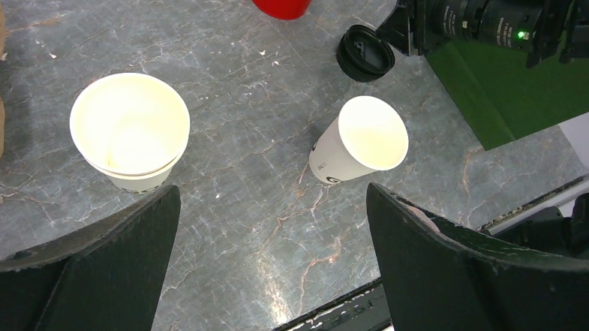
Need the left-right offset of the black lid wrt the fingertips. Use centimeters. Round it.
Answer: 14 centimetres right
Distance, please: fingertips to the white paper cup at <360, 147>. Use centimeters. Round it.
Answer: about 23 centimetres
Quick check: fingertips to the black lid, along the approach axis, how far, in centimeters? Round it.
Answer: about 36 centimetres
